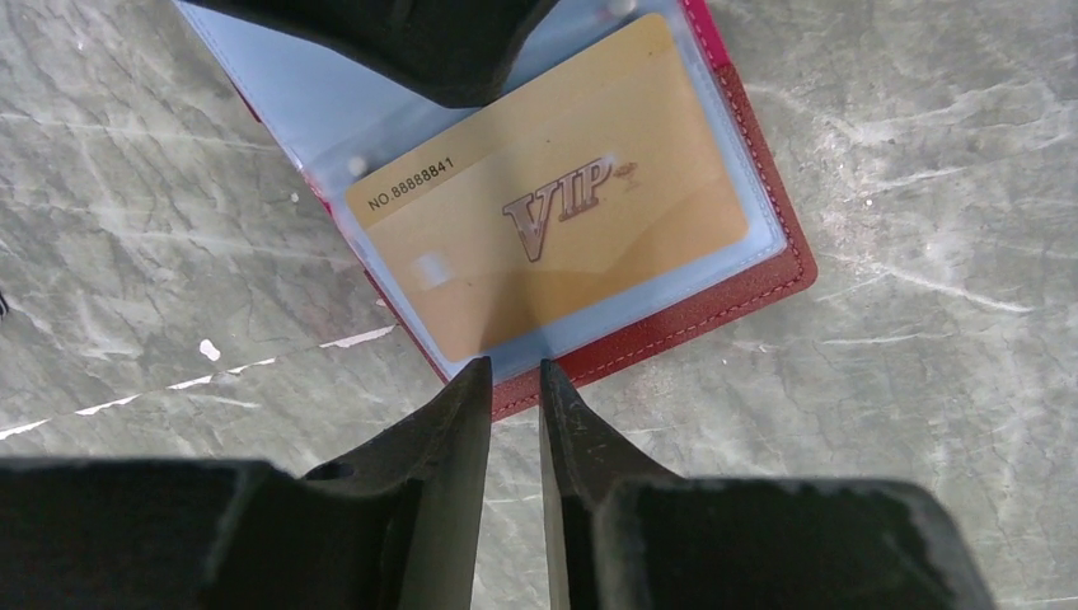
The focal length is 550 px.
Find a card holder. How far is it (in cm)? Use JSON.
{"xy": [357, 130], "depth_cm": 13.1}
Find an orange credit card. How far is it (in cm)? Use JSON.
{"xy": [563, 197], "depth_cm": 13.0}
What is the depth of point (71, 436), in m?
0.190
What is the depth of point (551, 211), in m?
0.131
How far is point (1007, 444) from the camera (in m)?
0.152
